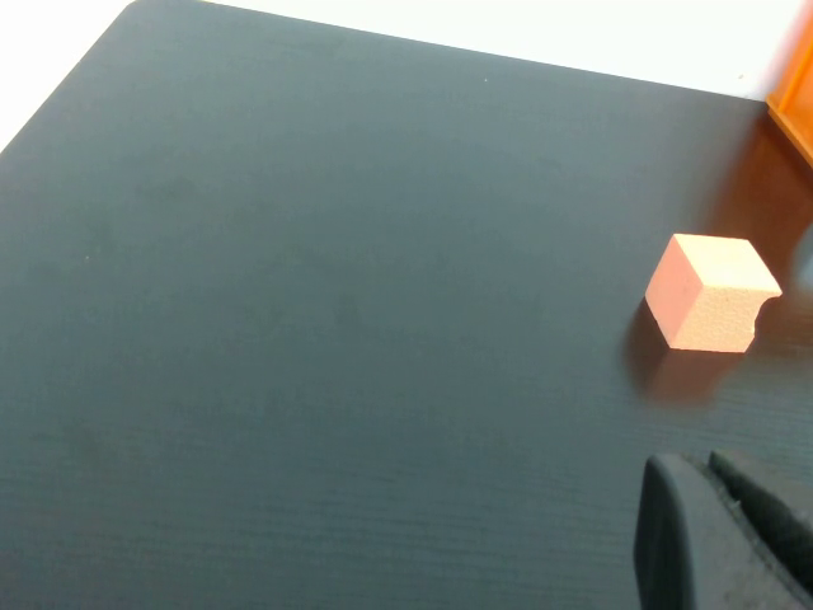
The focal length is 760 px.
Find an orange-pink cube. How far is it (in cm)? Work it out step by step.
Location: (708, 292)
Edge pixels: (646, 288), (766, 300)
Apparent size = √((766 - 646)² + (300 - 288)²) = 121 px
True size ≈ 5.2 cm
Depth = focal length × true size / apparent size = 760 × 5.2 / 121 = 32.7 cm
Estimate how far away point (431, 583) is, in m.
0.24
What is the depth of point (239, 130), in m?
0.43
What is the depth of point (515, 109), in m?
0.50
